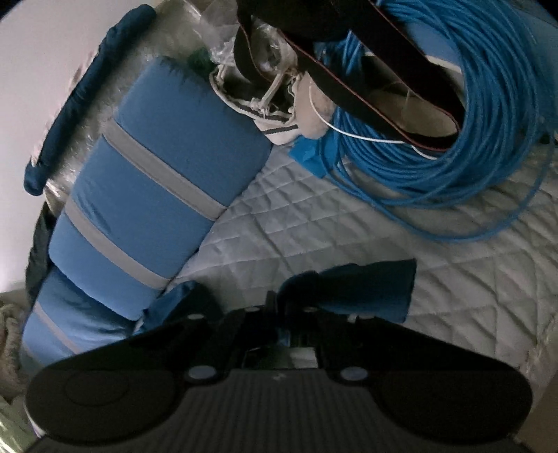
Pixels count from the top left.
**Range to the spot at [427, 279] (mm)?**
214

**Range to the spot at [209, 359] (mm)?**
61

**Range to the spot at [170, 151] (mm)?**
447

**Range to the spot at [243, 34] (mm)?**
339

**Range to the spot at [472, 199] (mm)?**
208

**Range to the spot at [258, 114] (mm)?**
416

